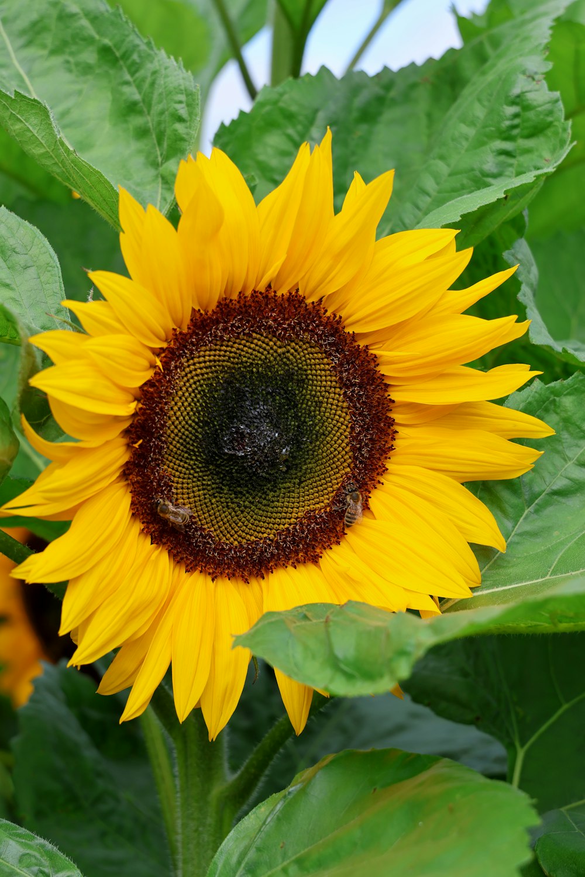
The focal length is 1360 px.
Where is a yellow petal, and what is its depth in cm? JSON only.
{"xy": [309, 218], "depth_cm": 53.6}
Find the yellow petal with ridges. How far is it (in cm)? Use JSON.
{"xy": [444, 344], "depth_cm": 55.3}
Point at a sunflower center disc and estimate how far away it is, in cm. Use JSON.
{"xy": [258, 435], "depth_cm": 57.8}
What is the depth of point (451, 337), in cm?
55.2
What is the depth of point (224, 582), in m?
0.562
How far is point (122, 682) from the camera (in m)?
0.528
